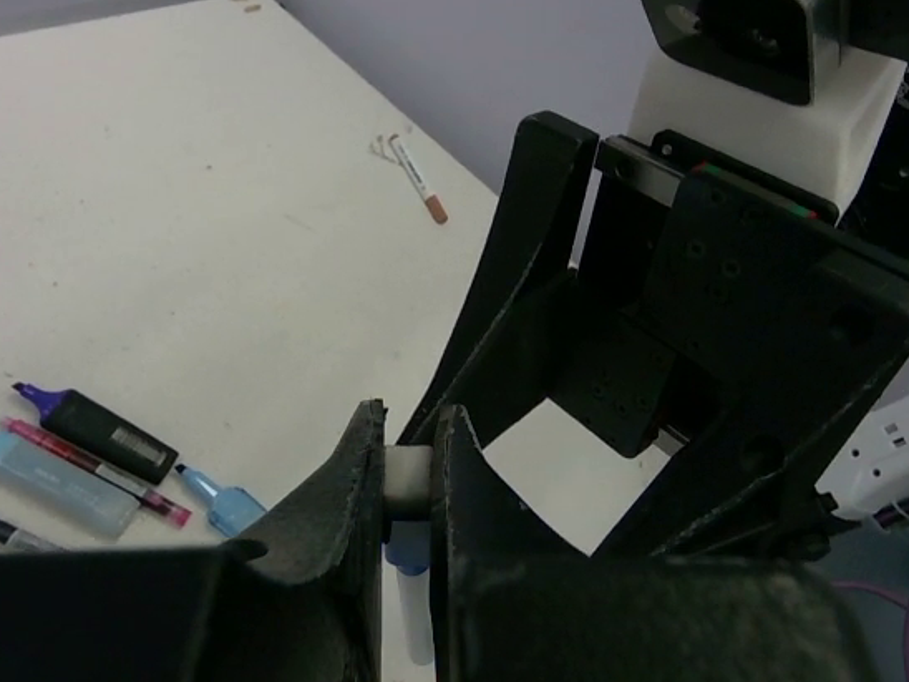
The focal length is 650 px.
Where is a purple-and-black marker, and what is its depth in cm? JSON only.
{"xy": [72, 415], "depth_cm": 36.8}
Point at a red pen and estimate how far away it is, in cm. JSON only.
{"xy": [151, 501], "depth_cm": 37.0}
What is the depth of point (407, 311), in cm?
58.4
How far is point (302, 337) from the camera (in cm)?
50.6
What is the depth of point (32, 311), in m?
0.406
